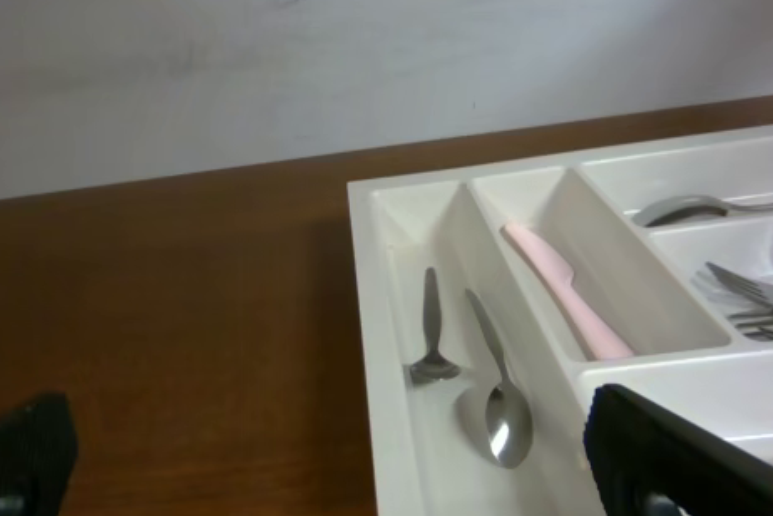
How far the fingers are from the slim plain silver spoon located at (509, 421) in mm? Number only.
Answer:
203
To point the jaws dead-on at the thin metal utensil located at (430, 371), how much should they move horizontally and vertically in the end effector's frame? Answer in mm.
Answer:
56 to the right, 141 down
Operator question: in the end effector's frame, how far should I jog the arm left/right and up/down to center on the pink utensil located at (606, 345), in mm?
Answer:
153 to the right, 123 down
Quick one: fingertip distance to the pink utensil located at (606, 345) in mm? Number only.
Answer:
261
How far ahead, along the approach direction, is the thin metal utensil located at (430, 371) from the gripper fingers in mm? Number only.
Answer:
173
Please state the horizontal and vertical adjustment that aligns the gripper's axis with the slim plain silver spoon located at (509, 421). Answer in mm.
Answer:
87 to the right, 133 down
